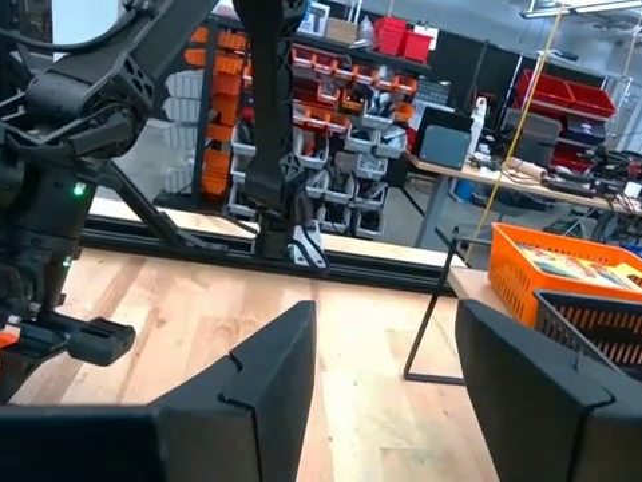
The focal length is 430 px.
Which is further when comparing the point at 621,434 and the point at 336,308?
the point at 336,308

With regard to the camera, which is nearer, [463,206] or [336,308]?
[336,308]

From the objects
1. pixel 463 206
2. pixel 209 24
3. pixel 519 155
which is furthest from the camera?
pixel 463 206

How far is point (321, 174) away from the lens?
7.540 feet

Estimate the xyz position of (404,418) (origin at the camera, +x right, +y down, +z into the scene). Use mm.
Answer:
(85, 180, 435)

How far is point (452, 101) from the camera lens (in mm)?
4767

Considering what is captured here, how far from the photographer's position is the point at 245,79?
218.5 centimetres

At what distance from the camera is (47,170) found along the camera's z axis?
315mm

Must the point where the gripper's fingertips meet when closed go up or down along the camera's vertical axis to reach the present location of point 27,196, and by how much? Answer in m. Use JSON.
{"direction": "up", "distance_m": 0.051}

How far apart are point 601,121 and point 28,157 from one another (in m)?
5.415

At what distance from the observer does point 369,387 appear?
470 mm

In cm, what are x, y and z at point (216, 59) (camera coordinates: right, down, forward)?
(-57.5, -99.7, 241.8)

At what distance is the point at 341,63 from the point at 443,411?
1.958m

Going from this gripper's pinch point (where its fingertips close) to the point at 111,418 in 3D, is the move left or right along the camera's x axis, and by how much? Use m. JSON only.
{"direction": "left", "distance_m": 0.033}

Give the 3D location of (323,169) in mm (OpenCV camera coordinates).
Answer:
(14, -376, 2289)

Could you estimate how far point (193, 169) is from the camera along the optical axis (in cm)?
263.9

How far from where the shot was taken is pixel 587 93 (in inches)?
177.97

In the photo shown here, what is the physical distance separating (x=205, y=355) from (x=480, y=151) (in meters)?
2.430

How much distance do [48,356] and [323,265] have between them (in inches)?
15.52

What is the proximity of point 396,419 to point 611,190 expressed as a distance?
269.0cm

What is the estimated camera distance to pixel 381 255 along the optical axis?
30.02 inches

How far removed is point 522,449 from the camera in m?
0.073

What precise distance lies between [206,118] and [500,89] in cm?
360.1

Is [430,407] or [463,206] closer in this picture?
[430,407]

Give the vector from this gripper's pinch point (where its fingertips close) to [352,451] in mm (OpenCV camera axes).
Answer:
(12, 170, 277)

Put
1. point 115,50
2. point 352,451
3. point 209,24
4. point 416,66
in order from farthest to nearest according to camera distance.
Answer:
point 209,24, point 416,66, point 352,451, point 115,50

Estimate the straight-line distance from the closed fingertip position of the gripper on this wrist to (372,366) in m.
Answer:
0.415
